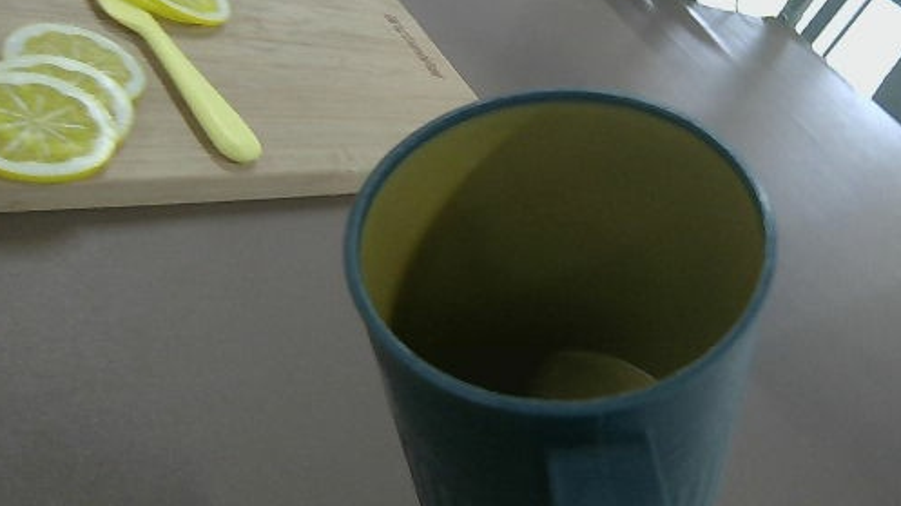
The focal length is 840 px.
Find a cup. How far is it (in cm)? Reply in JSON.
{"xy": [561, 254], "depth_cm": 20.1}
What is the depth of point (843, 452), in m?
0.517
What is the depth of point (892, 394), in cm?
61.3
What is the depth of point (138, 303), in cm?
32.6
